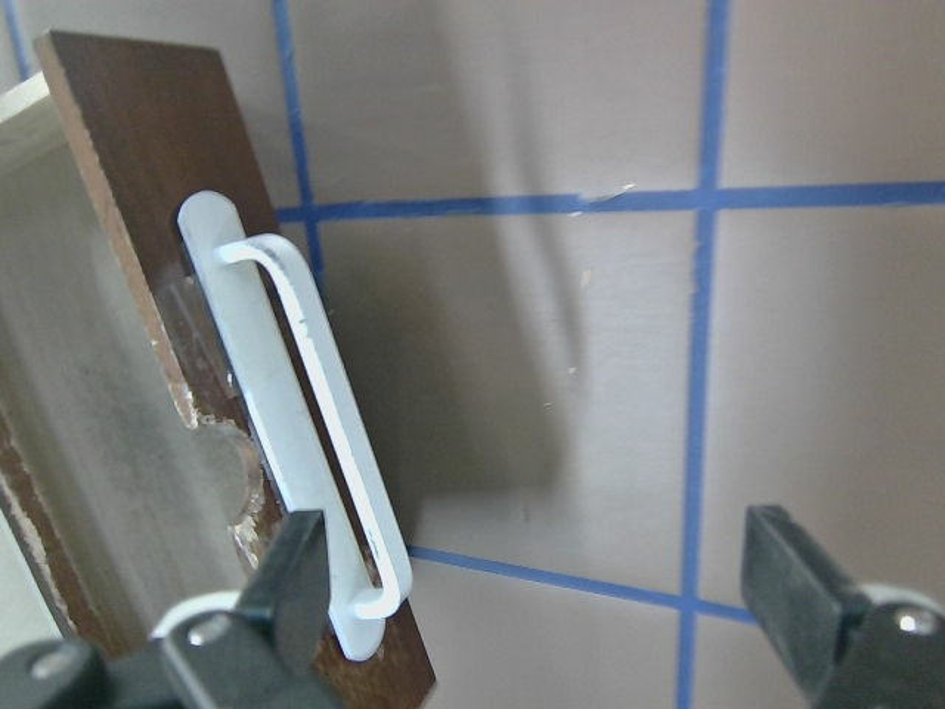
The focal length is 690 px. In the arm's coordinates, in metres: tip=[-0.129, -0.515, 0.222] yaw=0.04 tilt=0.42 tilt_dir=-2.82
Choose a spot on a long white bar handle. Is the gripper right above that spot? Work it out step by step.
Long white bar handle: pixel (225, 254)
Spot straight below the gripper: (688, 300)
Gap right in the image ~ -0.143 m
Gap up in the image ~ 0.042 m
Image right, in the arm's axes = (cos(yaw), sin(yaw)) = (cos(0.04), sin(0.04)) = (0.999, 0.040)
Image up, in the arm's axes = (-sin(yaw), cos(yaw)) = (-0.040, 0.999)
Move = gap right * image right + gap up * image up = -0.143 * (0.999, 0.040) + 0.042 * (-0.040, 0.999) = (-0.145, 0.036) m
Target = tip + move = (-0.129, -0.515) + (-0.145, 0.036) = (-0.274, -0.479) m
Length of the move = sqrt((-0.145)**2 + 0.036**2) = 0.149 m
Lined up (within 0.02 m)? 0.149 >= 0.02, so no
